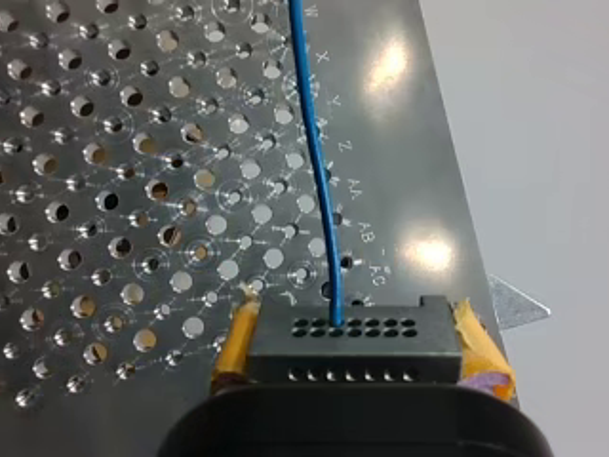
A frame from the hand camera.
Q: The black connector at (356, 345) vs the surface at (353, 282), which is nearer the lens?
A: Pretty sure it's the black connector at (356, 345).
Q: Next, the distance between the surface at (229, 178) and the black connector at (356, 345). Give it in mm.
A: Straight line: 155 mm.
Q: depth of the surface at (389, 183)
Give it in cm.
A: Roughly 25.5 cm.
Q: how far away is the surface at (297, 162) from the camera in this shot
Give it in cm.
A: About 25.2 cm.
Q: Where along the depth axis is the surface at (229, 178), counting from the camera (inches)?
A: Depth: 9.8 in.
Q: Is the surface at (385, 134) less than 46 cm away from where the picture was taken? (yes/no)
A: Yes.
